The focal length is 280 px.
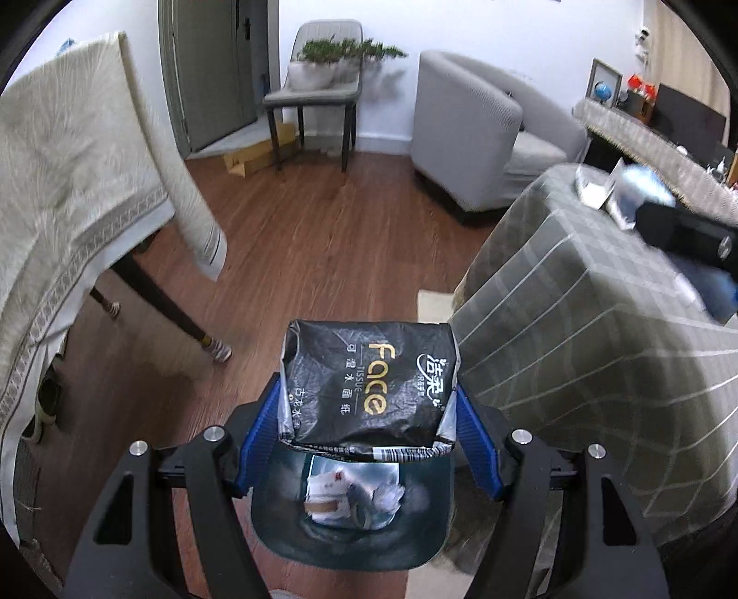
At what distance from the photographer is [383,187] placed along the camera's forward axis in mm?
1225

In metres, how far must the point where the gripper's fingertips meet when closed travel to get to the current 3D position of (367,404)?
0.029

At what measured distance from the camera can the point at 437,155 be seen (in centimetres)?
98.5

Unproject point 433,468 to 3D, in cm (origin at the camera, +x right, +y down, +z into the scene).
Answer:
(9.4, 23.1, 34.5)

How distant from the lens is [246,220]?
1.036 meters

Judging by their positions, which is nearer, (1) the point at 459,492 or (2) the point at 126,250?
(2) the point at 126,250

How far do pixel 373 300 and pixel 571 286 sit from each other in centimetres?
65.1

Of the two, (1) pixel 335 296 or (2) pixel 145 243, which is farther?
(2) pixel 145 243

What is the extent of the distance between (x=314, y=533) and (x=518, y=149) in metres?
1.234

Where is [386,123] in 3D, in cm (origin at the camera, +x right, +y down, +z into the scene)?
(11.4, -104.3, 138.3)

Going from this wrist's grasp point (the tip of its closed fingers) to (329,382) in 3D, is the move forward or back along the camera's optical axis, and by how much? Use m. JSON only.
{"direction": "back", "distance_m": 0.023}

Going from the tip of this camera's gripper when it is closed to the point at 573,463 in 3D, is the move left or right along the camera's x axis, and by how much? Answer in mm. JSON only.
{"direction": "right", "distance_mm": 64}

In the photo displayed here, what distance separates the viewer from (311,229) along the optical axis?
1.000m

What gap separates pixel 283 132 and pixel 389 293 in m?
1.241

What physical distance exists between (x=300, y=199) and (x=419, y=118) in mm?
623

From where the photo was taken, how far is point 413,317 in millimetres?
771

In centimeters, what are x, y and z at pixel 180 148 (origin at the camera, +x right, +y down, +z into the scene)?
(-138.7, -116.7, 152.3)

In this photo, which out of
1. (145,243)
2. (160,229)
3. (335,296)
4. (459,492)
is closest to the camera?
(459,492)

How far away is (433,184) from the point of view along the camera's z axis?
4.179 ft

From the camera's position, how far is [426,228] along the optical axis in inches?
40.62

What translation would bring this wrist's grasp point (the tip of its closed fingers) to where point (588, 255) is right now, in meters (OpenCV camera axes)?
(0.155, -0.069, 0.020)

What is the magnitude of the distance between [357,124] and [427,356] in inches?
66.26

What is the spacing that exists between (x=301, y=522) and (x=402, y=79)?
1825mm

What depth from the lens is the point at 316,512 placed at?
44.3 centimetres

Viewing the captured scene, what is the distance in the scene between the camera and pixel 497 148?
2.406 ft

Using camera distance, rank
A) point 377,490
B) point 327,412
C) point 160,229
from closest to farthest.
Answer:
point 327,412 < point 377,490 < point 160,229

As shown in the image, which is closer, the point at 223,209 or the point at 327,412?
the point at 327,412
